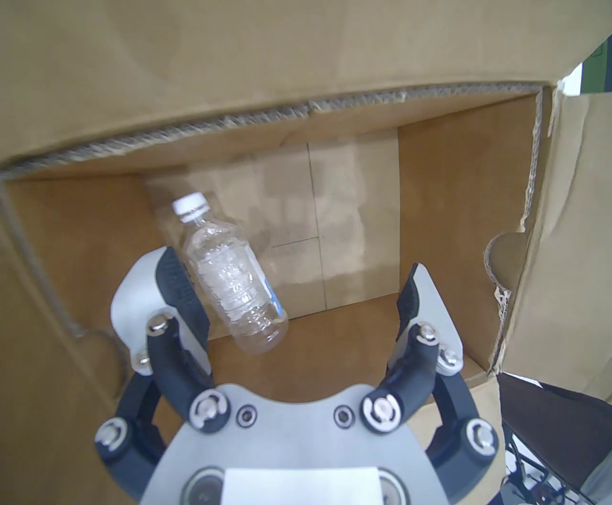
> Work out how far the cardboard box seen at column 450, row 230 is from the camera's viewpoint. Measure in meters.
0.228 meters
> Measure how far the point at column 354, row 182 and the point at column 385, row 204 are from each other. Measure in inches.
2.1 inches
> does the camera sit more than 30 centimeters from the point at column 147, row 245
Nope
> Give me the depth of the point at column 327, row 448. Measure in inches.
1.9 inches
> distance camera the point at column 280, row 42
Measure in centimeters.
7.3 centimeters
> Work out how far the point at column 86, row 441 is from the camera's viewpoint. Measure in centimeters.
9.9 centimeters
